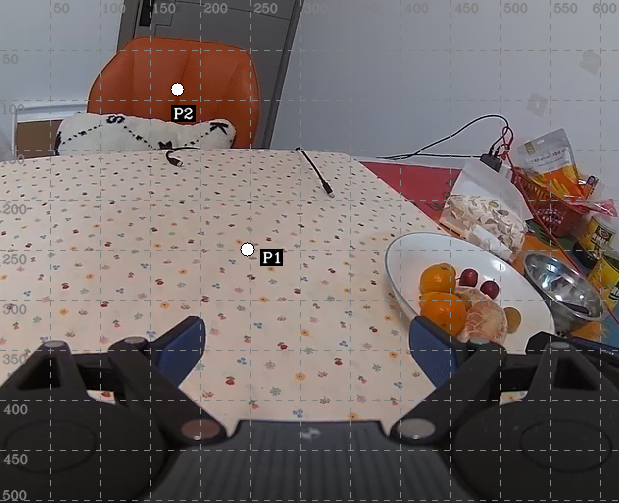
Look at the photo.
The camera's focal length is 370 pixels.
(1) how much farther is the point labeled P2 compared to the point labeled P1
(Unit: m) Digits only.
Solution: 0.508
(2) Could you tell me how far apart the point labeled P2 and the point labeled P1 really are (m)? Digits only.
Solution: 0.734
